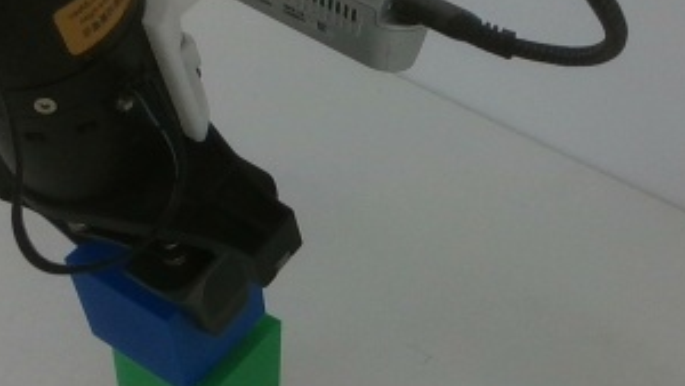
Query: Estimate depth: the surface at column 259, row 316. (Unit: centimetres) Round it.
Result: approximately 43cm
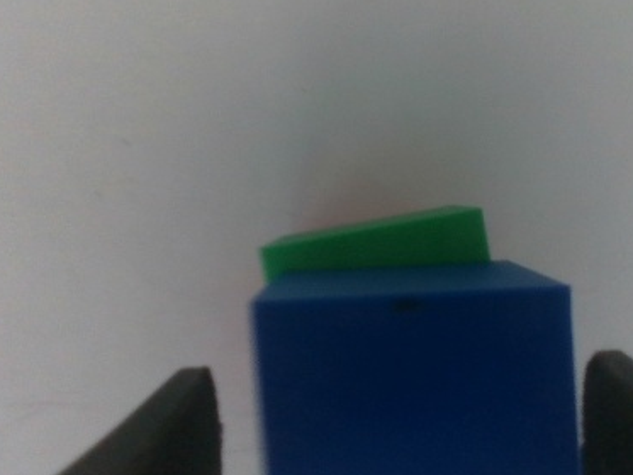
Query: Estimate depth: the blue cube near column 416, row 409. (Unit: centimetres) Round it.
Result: approximately 11cm
